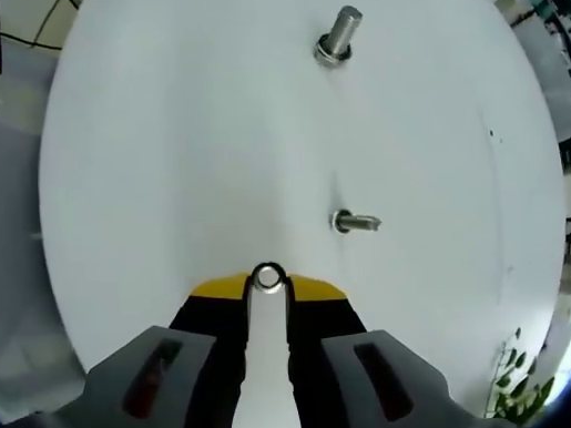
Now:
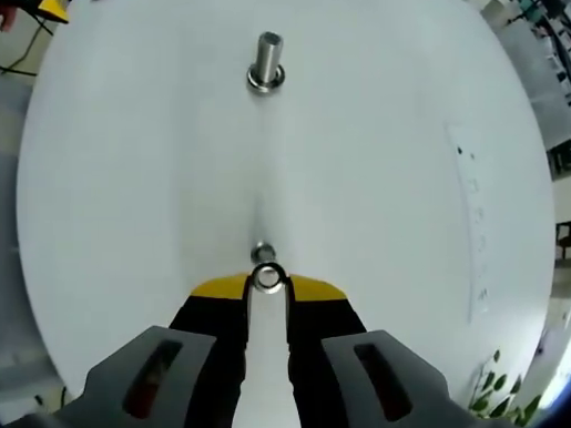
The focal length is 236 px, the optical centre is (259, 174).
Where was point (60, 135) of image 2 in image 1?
[94, 107]
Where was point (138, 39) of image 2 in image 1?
[184, 8]
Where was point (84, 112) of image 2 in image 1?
[125, 80]
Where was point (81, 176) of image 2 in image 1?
[124, 150]
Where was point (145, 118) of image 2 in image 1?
[204, 85]
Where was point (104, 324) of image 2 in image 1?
[151, 321]
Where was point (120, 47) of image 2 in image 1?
[164, 15]
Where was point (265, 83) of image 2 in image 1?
[334, 54]
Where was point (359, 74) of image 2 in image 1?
[409, 58]
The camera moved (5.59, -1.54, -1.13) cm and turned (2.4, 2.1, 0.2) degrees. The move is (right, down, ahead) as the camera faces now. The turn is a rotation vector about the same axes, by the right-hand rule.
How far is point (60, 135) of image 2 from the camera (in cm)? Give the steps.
In image 1: (94, 107)
Lens distortion: too large to triangulate
Estimated depth: about 19.9 cm
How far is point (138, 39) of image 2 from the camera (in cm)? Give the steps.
In image 1: (184, 8)
Lens distortion: too large to triangulate
Estimated depth: about 23.1 cm
